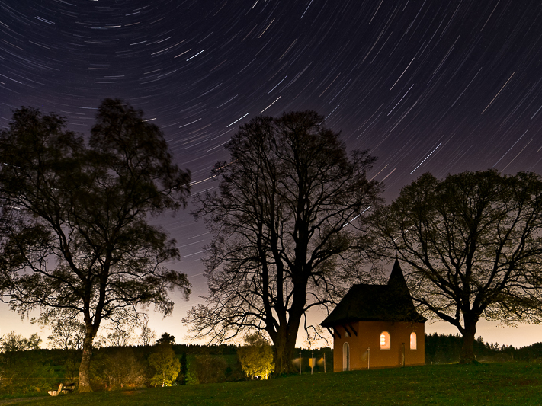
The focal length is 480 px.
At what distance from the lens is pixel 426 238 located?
28716 mm

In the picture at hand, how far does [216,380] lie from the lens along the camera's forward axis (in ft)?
243

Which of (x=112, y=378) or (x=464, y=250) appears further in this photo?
(x=112, y=378)

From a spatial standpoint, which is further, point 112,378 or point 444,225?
point 112,378

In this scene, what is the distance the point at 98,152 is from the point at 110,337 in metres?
17.3

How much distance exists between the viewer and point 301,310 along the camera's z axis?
1071 inches

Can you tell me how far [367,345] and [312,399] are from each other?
17.9 meters

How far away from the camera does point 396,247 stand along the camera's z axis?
97.7 ft

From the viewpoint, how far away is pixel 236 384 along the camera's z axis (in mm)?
24414

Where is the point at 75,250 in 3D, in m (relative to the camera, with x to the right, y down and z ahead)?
(-10.26, 2.52, 25.17)

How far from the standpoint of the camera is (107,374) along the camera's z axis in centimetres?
5492

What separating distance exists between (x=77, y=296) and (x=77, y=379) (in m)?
12.1

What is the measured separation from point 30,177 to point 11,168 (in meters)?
0.97

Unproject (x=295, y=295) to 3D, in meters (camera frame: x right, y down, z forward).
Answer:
(1.40, 5.28, 27.25)

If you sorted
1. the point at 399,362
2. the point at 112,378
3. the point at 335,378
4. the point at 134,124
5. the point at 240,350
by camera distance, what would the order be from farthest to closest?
the point at 240,350, the point at 112,378, the point at 399,362, the point at 134,124, the point at 335,378

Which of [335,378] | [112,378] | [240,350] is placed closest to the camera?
[335,378]

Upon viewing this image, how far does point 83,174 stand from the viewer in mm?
25058

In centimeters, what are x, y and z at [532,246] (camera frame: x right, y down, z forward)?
(1506, 250, 2724)

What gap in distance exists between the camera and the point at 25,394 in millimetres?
27313

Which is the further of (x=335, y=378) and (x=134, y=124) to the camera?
(x=134, y=124)

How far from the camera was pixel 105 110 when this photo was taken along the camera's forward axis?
1030 inches

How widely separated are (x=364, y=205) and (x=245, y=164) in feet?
24.1

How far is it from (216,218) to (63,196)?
828 centimetres
